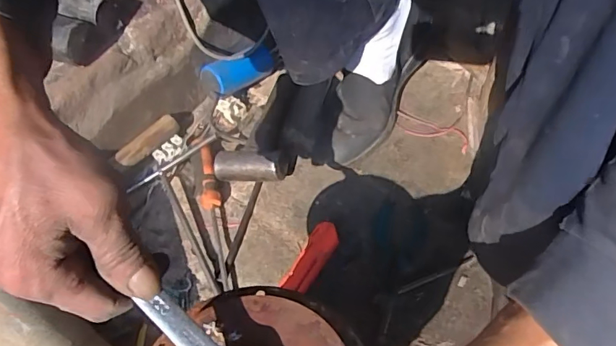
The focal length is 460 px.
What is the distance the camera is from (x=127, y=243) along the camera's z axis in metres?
0.245

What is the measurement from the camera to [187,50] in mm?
650

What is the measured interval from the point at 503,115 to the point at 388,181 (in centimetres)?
26.2

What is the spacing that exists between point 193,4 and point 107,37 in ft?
0.418

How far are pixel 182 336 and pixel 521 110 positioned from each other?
0.263 m

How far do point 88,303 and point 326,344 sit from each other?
0.447 ft

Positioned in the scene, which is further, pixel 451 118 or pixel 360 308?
pixel 451 118

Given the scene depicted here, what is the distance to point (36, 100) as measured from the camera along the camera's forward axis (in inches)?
9.31

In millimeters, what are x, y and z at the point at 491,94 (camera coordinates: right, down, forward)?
(244, -105, 615)

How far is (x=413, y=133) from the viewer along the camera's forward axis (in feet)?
2.130

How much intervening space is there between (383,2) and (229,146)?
0.287 meters

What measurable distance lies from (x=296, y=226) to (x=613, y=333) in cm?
39.5

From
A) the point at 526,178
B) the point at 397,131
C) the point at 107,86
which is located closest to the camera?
the point at 526,178

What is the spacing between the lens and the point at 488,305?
1.628ft

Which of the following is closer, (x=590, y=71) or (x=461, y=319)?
(x=590, y=71)

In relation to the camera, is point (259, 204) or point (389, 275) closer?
point (389, 275)

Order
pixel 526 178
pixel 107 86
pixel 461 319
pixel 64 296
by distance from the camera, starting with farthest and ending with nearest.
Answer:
1. pixel 107 86
2. pixel 461 319
3. pixel 526 178
4. pixel 64 296

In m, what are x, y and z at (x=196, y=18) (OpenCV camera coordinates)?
(-0.155, -0.216, 0.648)

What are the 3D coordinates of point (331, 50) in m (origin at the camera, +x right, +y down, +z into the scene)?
(0.026, -0.133, 0.503)

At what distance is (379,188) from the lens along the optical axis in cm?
60.1

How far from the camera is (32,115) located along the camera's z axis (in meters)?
0.229

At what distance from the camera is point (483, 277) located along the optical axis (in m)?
0.513

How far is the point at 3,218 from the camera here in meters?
0.216
